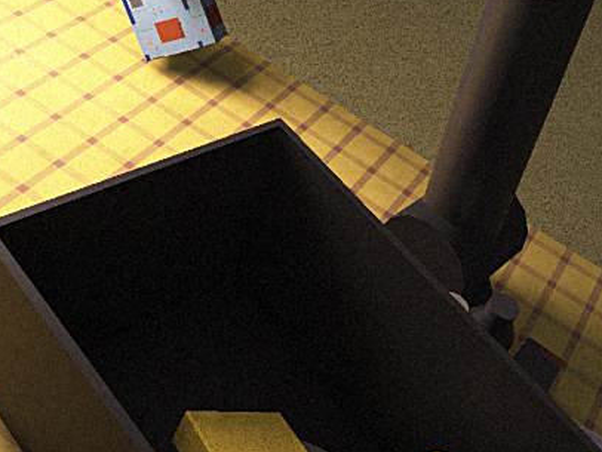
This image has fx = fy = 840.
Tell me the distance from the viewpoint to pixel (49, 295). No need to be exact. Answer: 0.67 m.
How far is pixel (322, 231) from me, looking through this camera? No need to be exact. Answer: 0.72 m.
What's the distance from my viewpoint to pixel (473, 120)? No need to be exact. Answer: 0.72 m.
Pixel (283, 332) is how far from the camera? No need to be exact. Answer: 0.82 m.
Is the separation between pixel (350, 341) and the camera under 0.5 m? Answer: No.
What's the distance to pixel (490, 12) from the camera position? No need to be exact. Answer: 0.67 m.
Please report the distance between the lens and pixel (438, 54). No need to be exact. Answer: 2.52 m.
